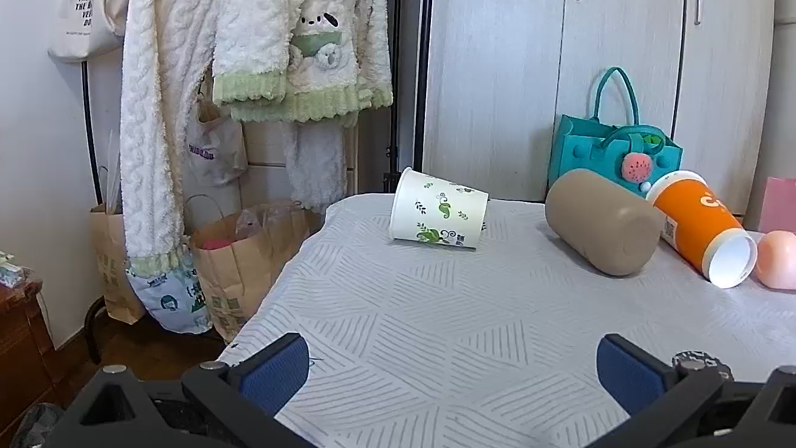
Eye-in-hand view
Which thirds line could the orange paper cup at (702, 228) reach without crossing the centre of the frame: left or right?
right

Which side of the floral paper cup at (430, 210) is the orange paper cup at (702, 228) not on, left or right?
left

